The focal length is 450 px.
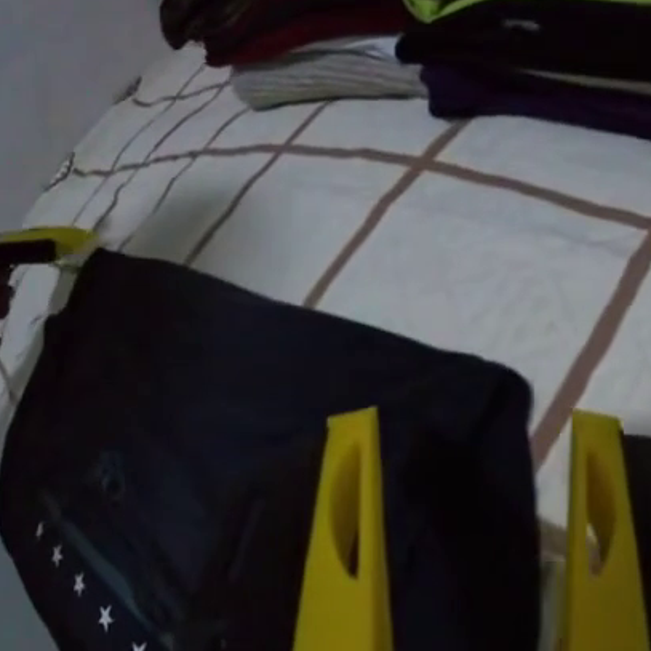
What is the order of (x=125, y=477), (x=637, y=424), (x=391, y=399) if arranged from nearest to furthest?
1. (x=637, y=424)
2. (x=391, y=399)
3. (x=125, y=477)

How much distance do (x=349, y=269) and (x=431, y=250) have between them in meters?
0.07

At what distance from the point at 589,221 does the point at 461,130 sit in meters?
0.18

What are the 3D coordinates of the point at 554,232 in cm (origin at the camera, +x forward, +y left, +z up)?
(31.0, -16.3, 7.8)

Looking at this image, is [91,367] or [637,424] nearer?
[637,424]

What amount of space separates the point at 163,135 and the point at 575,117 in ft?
2.53

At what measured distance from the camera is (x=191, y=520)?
13.16 inches

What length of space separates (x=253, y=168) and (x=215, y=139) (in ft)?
0.59

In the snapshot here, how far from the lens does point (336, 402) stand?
1.044 ft

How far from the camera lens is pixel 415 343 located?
0.31 m

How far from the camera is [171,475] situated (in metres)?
0.37

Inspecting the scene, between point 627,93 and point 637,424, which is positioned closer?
point 637,424

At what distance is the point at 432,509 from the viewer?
0.815 ft

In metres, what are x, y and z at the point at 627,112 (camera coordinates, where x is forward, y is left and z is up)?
(0.320, -0.233, 0.206)

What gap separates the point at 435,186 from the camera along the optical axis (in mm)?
400

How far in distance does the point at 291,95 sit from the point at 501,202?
40.4 centimetres

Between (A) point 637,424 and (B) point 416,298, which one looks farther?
(B) point 416,298

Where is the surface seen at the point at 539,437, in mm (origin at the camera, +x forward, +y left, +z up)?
(234, -124, -62)

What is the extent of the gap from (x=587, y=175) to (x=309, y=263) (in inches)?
9.85

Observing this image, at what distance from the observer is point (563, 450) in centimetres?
22.1

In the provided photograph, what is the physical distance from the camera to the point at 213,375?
1.319ft

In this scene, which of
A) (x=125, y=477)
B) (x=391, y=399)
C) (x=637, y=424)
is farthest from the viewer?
(x=125, y=477)

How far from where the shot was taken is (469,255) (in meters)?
0.34
